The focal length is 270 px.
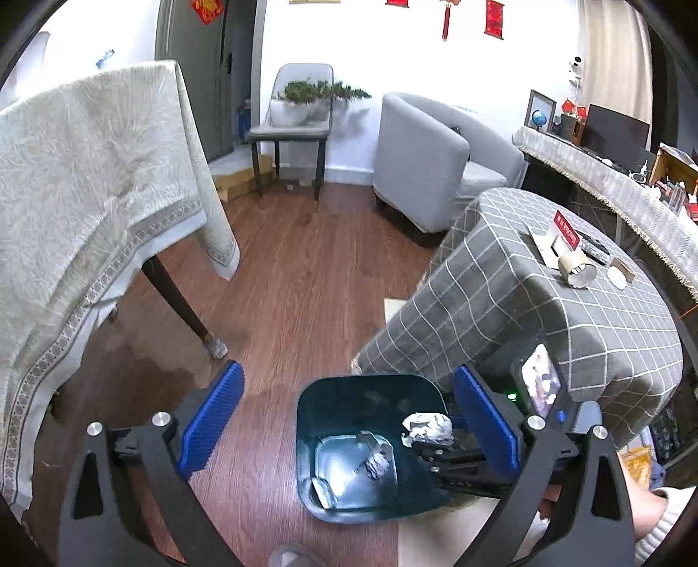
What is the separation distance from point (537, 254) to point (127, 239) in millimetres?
514

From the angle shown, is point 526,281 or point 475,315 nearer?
point 526,281

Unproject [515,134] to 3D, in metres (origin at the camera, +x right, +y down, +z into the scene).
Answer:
(1.170, -1.067, 1.347)

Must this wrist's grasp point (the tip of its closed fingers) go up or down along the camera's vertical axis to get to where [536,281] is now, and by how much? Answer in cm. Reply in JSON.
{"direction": "up", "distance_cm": 4.3}

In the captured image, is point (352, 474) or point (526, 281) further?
point (352, 474)

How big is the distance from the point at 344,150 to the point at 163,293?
1477mm

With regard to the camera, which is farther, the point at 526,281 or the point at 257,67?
the point at 257,67

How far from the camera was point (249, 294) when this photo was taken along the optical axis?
0.89m

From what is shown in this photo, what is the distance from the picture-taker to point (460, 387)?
102 mm

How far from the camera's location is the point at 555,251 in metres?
0.26

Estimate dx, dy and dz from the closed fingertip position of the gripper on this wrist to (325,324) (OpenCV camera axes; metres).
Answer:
(-0.066, 0.077, 0.700)

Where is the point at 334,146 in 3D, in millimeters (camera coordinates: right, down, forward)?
(-76, -921, 1563)

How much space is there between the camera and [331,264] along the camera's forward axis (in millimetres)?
1051

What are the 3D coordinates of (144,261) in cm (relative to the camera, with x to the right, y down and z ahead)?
(-29.2, -4.0, 30.5)

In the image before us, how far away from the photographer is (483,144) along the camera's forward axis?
1216 millimetres

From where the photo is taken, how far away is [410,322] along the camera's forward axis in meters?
0.41

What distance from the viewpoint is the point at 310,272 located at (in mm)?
1005

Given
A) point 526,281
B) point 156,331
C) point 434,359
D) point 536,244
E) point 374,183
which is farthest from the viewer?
point 374,183

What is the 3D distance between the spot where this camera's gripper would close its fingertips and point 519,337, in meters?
0.13

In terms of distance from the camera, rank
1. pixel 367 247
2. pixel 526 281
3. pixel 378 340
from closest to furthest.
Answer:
1. pixel 526 281
2. pixel 378 340
3. pixel 367 247

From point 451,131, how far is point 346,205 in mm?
747

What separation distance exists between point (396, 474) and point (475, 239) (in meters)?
0.52

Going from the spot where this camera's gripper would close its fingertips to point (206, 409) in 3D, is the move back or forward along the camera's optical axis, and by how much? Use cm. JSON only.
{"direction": "back", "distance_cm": 5.5}

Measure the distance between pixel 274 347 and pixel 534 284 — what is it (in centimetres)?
68.3

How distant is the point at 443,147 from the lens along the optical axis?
0.86 meters

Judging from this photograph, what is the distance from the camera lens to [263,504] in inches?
16.84

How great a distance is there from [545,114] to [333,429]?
2187 mm
